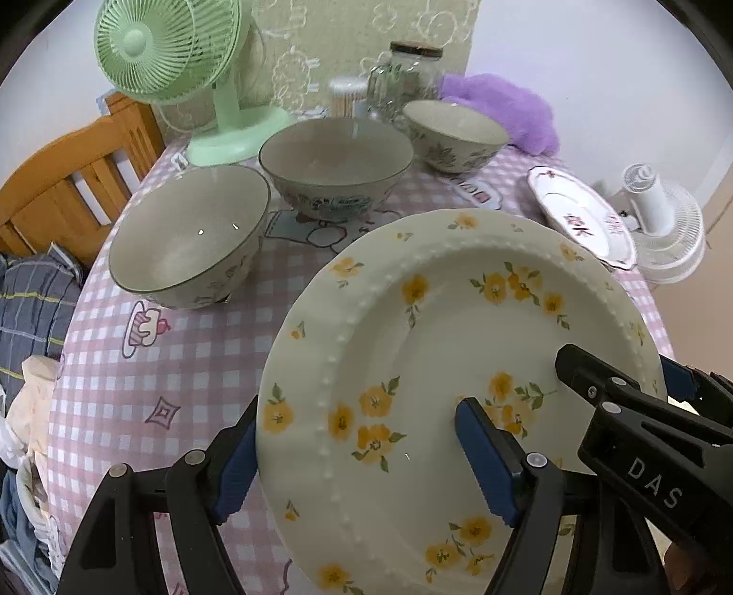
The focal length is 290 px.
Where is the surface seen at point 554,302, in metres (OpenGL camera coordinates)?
(0.098, -0.001, -0.130)

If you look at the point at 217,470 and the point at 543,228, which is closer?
the point at 217,470

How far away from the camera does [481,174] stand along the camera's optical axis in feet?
1.074

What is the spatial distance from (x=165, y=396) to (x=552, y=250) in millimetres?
259

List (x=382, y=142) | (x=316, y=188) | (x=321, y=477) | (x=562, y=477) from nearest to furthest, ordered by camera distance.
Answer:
(x=562, y=477), (x=321, y=477), (x=316, y=188), (x=382, y=142)

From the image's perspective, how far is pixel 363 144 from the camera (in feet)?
0.812

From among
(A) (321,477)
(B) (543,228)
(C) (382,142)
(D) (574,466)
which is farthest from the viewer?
(C) (382,142)

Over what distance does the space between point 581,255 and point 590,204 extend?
28.6 cm

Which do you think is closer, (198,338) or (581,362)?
(581,362)

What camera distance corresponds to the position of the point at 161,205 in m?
0.182

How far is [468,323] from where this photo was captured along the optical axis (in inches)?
5.17

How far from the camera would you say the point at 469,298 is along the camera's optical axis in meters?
0.133

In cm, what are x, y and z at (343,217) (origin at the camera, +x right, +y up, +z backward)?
(-1.8, 6.3, -22.1)

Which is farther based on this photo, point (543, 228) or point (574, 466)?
point (543, 228)

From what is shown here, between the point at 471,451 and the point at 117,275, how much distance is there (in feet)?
0.698

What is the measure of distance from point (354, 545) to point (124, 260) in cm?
21.1

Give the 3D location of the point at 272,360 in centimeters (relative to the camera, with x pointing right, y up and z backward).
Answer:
(-3.3, -2.2, -9.7)

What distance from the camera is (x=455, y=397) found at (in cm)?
12.0

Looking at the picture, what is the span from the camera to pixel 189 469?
6.0 centimetres

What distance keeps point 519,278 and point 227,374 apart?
18.7cm

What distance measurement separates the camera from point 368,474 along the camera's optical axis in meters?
0.095

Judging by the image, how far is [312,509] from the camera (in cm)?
7.4

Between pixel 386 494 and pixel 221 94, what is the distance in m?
0.443
